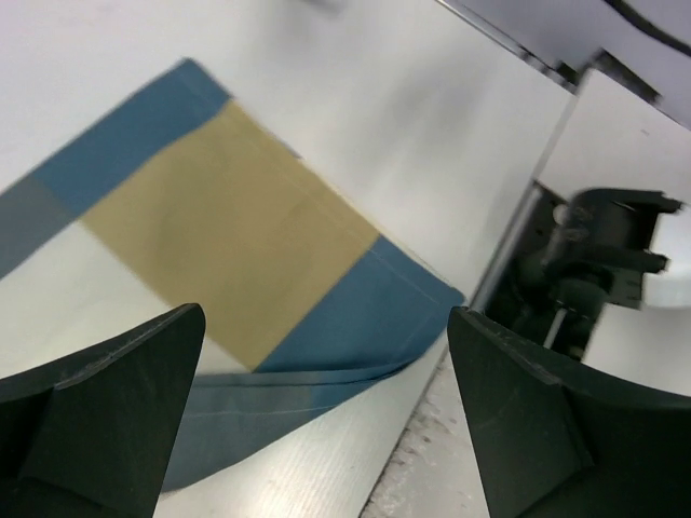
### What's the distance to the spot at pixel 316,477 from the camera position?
About 13.8 in.

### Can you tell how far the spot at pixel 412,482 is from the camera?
It's about 14.3 in away.

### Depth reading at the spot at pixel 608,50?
I'd estimate 19.6 in.

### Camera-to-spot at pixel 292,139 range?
Estimated at 16.4 in.

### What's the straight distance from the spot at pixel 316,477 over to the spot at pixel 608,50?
Around 22.5 in.

